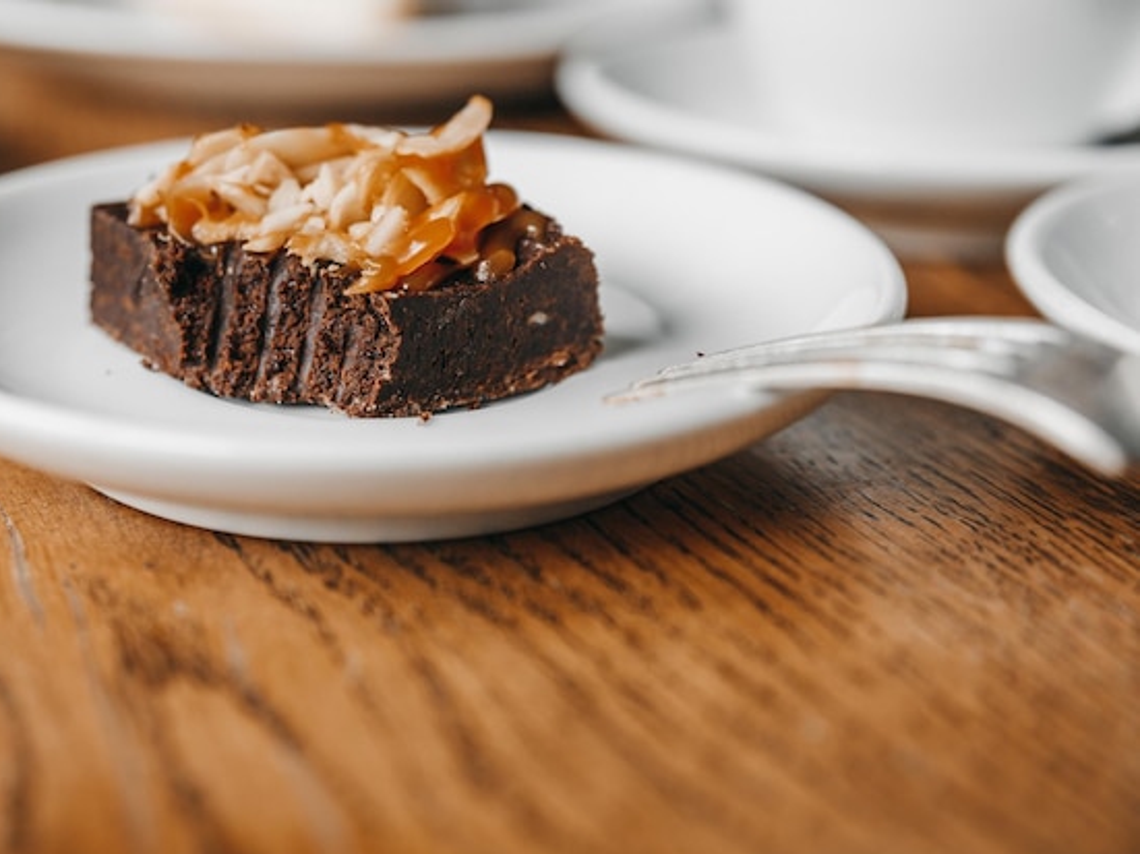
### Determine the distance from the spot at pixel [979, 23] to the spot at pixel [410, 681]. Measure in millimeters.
197 millimeters

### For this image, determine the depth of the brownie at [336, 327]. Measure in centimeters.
30.8 centimeters

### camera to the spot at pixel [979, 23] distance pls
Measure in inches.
15.6 inches

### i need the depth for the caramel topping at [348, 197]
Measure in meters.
0.307 meters

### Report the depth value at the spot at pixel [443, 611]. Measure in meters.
0.269 meters

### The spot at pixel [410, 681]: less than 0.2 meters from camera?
no

